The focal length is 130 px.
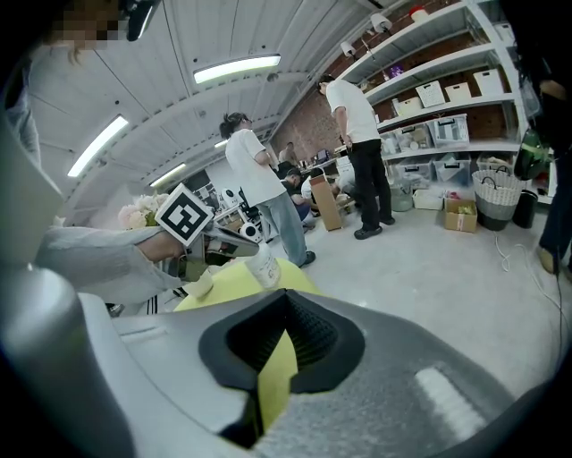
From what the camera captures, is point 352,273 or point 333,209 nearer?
point 352,273

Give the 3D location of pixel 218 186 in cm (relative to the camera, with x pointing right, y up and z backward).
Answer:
(-241.1, 140.1, -439.1)

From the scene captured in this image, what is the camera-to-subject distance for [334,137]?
2.527m

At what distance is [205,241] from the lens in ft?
0.661

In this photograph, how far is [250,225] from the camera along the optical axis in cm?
226.2

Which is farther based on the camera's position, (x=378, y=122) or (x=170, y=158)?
(x=170, y=158)

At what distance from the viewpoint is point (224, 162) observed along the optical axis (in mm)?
4409

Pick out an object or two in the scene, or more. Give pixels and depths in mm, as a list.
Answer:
- cotton swab container (264, 266): 275 mm

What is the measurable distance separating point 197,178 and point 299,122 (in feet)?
12.625

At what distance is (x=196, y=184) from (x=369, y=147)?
16.841 feet

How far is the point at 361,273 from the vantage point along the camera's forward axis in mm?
911

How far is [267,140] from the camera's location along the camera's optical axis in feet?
16.359

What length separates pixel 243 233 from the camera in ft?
7.218

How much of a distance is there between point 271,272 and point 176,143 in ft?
13.113

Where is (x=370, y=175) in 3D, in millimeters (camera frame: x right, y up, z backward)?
(730, 437, -1025)

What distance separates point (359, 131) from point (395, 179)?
35.95 inches

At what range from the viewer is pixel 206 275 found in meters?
0.383

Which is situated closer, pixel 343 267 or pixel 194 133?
pixel 343 267
